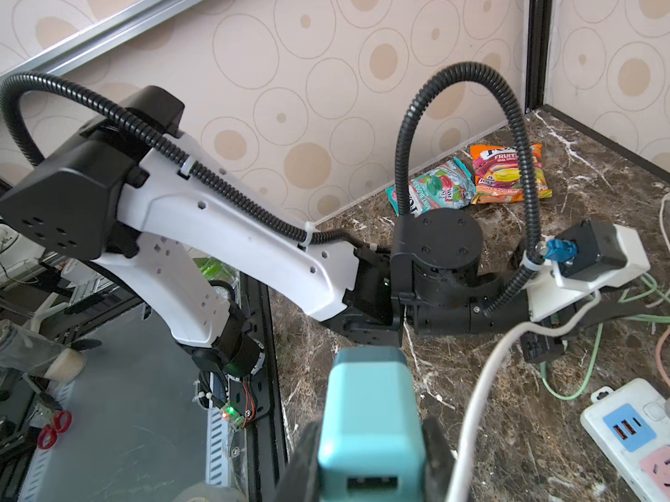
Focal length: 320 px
[INFO] the teal USB plug seen at column 369, row 417 depth value: 3.1 inches
[INFO] distance between the teal USB plug seen at column 369, row 417 and the point at column 552, row 432: 15.2 inches
[INFO] camera range to the point at column 516, row 174: 21.3 inches
[INFO] the point at column 296, row 242 depth from viewpoint: 10.4 inches
[INFO] further back: the point at column 350, row 152 or the point at column 504, row 482: the point at column 350, row 152
[INFO] lens-to-point at column 129, row 319 distance: 31.5 inches
[INFO] the point at column 552, row 432 depth estimate: 13.1 inches
[INFO] the point at column 591, row 444 observed depth: 12.3 inches
